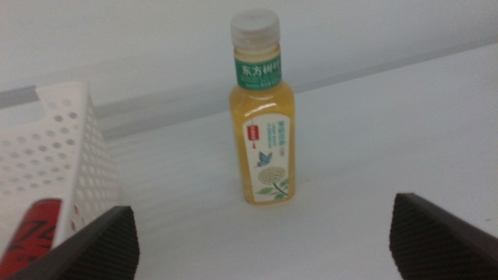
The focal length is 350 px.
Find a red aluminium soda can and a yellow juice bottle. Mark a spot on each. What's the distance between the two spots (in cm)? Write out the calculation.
Red aluminium soda can: at (29, 245), depth ≈ 28.3 cm
Yellow juice bottle: at (261, 96), depth ≈ 30.7 cm
Offset in the image plane ≈ 22.3 cm
Depth offset = 30.7 − 28.3 = 2.4 cm
Straight-line distance = √(offset in the image plane² + depth offset²) = √(22.3² + 2.4²) = 22.4 cm
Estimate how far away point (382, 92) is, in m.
0.545
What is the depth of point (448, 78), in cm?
55.5
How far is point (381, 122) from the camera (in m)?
0.491
